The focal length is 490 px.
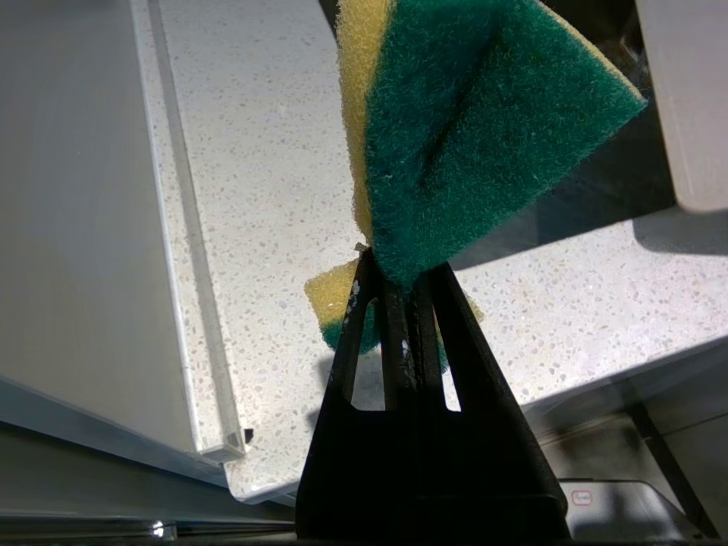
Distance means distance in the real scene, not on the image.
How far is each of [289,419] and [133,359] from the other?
0.111 metres

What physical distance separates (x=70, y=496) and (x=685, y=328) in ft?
1.194

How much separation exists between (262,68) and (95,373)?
0.354 metres

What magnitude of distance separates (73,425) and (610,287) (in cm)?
32.9

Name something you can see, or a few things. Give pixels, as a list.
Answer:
- yellow-and-green sponge (470, 130)

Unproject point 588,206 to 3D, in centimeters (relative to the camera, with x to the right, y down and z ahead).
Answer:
(17.4, -5.1, 38.3)

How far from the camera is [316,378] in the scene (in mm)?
318

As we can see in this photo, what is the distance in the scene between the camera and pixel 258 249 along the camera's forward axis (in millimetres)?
365

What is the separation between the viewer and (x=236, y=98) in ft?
1.458

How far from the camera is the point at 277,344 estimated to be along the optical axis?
0.331m

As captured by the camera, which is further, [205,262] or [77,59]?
[205,262]

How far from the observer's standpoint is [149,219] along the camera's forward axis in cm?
30.8

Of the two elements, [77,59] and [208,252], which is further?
[208,252]

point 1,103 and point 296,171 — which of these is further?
point 296,171

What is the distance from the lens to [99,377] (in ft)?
0.654

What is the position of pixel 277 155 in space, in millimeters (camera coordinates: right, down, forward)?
(-72, -98, 409)

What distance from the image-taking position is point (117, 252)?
252mm

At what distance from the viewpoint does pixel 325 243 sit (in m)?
0.366
